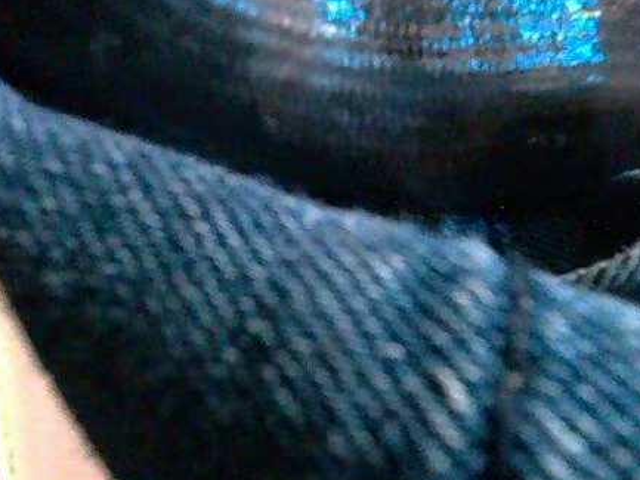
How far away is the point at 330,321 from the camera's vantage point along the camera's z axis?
0.202 ft

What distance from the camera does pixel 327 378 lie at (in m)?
0.062

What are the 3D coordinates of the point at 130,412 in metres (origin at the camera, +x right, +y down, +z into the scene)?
(-0.017, 0.016, 0.057)

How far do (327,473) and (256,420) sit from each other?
10mm

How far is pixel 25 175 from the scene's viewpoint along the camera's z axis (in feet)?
0.188

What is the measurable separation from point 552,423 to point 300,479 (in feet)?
0.084

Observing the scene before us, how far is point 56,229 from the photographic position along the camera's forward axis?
57 millimetres

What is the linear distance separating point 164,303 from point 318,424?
0.061 feet

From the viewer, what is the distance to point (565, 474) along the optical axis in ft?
0.179

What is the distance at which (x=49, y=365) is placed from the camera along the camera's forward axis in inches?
2.39

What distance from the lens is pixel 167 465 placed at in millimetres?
57

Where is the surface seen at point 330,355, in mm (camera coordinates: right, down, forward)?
(1, 12, 62)

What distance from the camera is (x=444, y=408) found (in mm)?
60

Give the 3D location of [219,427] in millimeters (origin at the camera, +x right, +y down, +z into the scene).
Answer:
(-9, 16, 54)

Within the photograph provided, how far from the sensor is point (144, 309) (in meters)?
0.055
